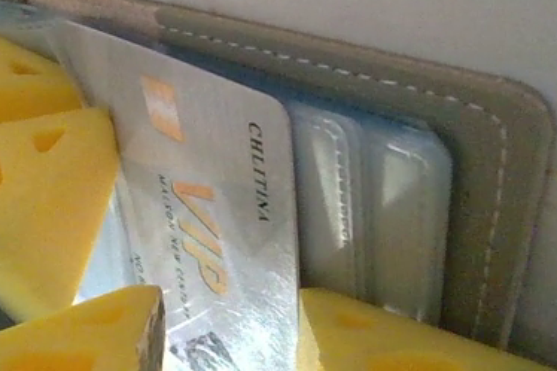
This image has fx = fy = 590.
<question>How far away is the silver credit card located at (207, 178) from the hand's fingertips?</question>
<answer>approximately 2.2 centimeters</answer>
